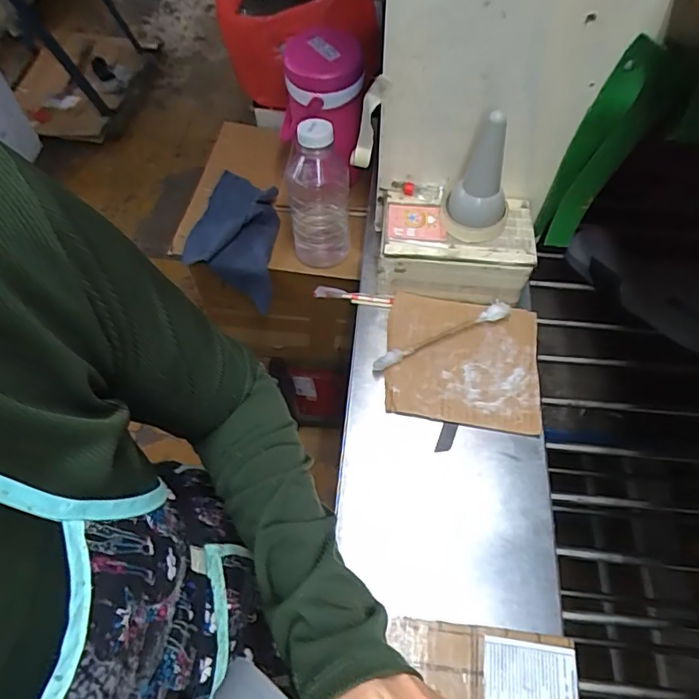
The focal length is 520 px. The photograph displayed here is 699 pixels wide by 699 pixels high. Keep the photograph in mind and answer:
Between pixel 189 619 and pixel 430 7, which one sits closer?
pixel 189 619

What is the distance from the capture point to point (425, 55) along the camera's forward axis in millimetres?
557

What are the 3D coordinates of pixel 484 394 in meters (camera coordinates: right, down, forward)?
(0.168, 0.056, 0.651)

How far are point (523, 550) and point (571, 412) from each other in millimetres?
330

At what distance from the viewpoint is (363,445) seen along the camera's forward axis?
24.66 inches

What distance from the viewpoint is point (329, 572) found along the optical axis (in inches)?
11.31

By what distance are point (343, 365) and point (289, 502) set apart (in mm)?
807

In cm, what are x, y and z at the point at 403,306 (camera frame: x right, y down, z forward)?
(7.4, -5.9, 72.1)

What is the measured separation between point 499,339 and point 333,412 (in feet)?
2.16

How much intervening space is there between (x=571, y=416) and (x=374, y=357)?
1.211ft

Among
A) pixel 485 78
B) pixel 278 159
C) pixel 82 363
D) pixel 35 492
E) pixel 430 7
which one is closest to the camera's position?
pixel 35 492

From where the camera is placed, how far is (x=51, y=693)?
0.18 metres

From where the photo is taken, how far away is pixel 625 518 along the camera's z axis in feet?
2.89

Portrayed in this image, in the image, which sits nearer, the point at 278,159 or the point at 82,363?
the point at 82,363

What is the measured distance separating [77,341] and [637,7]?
0.57 metres

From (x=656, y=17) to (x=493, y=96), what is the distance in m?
0.17

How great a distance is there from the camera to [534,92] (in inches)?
23.61

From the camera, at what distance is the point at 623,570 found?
81.0 centimetres

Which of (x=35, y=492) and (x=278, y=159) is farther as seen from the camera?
(x=278, y=159)

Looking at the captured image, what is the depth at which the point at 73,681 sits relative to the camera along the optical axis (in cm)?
18.9

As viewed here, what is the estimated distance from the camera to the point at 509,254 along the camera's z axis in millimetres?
663

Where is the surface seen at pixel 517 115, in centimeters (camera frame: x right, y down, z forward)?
(20.3, -28.3, 63.3)

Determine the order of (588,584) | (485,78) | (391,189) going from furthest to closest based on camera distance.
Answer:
(588,584) → (391,189) → (485,78)
